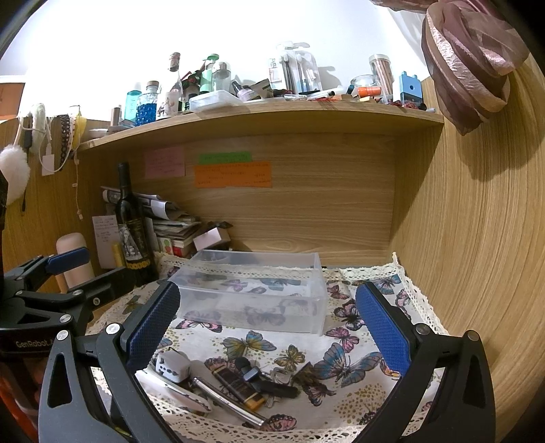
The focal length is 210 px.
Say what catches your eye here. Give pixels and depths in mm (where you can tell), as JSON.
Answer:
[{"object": "butterfly cloth", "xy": [351, 361], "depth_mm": 230}, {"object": "wooden wall", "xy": [477, 238]}, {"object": "white plug adapter", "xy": [171, 366], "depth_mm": 190}, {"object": "brown lighter", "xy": [238, 385], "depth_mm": 196}, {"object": "dark wine bottle", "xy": [131, 228], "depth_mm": 387}, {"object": "clear plastic box", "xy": [252, 292]}]

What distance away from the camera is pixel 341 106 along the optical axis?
24.6 centimetres

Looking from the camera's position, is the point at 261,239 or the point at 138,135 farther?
the point at 261,239

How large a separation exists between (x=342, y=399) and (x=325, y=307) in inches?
5.42

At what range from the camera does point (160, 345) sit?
0.256 m

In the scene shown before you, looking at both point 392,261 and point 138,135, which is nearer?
point 138,135

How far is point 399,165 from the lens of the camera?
0.419 metres

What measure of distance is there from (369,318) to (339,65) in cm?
58.1

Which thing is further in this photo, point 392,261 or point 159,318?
point 392,261

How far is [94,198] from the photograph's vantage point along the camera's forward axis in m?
0.415

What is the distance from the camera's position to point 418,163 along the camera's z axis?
32.5 centimetres

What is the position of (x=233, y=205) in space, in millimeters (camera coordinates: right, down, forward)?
(-89, -52, 537)

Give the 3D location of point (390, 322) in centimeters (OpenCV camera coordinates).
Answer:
(5.1, 4.0, 7.0)

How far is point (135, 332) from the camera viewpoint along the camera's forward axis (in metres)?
0.063

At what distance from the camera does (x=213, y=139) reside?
1.620ft

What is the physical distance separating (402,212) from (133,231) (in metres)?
0.604

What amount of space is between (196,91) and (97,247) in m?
0.475

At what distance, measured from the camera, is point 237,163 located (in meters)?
0.504
